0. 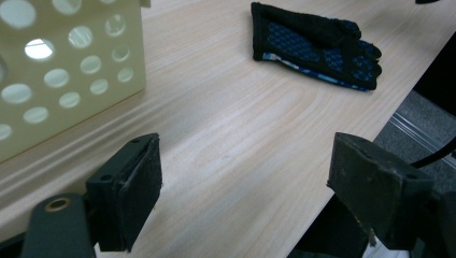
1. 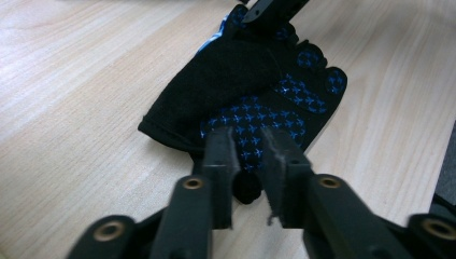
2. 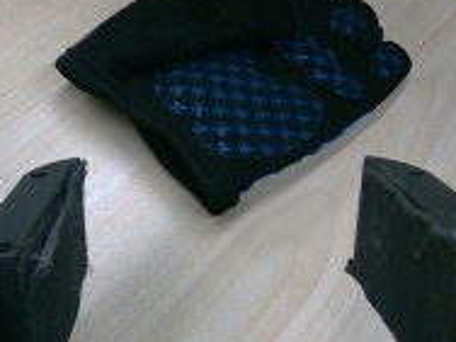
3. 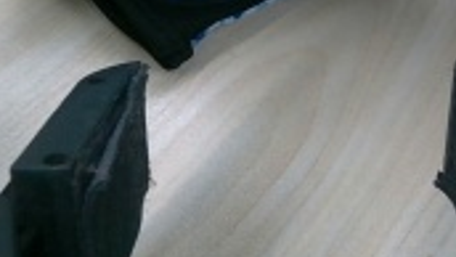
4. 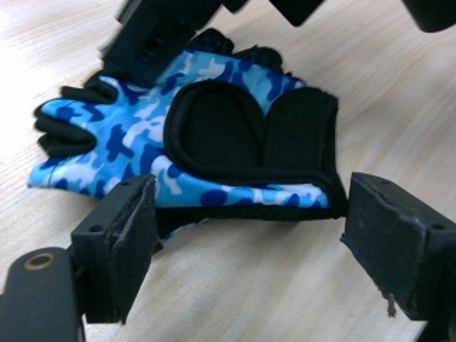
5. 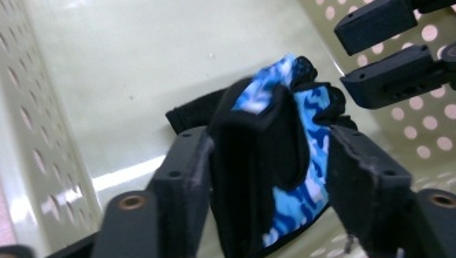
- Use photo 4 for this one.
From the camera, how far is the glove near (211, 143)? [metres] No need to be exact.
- About 0.12 m.
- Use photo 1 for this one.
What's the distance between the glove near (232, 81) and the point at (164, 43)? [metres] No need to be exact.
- Just about 0.06 m.
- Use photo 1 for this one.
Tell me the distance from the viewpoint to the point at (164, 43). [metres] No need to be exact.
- Depth: 0.15 m.
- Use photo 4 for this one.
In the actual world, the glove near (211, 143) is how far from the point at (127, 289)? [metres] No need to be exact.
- 0.07 m or so.
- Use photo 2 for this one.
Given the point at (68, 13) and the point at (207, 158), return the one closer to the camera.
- Pretty sure it's the point at (207, 158).
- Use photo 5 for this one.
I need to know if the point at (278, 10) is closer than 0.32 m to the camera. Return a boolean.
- true
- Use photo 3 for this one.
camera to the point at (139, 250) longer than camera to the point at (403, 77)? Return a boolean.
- false
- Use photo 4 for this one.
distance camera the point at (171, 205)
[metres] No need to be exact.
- Its depth is about 0.10 m.
